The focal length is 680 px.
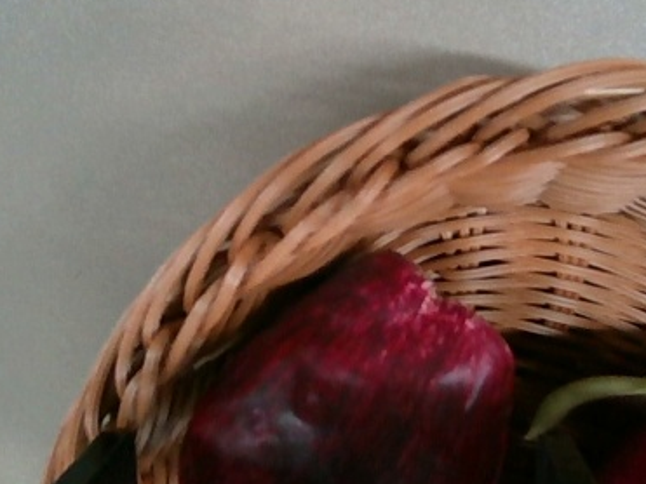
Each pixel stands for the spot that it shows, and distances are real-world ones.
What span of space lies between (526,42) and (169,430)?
0.134 metres

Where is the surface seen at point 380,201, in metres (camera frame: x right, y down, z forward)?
(0.011, -0.008, 0.130)

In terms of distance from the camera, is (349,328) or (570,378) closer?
(349,328)

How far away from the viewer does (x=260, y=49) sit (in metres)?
0.182

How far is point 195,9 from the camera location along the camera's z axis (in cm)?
18.0

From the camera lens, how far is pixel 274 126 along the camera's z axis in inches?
7.42

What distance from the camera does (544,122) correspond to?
0.426 ft

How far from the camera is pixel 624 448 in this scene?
0.516ft

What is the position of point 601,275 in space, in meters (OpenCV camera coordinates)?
(0.077, 0.009, 0.181)

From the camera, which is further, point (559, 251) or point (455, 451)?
point (559, 251)

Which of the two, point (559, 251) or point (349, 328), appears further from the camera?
point (559, 251)

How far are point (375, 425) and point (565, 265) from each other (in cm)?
7.7

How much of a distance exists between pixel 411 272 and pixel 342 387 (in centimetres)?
2.9

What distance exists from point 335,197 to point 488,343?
0.048 m

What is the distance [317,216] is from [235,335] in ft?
0.127

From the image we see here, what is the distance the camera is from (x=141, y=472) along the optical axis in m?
0.159

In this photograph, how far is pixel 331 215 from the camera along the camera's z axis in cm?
12.9

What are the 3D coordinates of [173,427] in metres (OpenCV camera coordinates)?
(-0.034, 0.043, 0.160)

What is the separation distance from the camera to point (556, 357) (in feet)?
0.635

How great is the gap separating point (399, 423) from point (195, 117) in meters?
0.101

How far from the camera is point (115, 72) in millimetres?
187
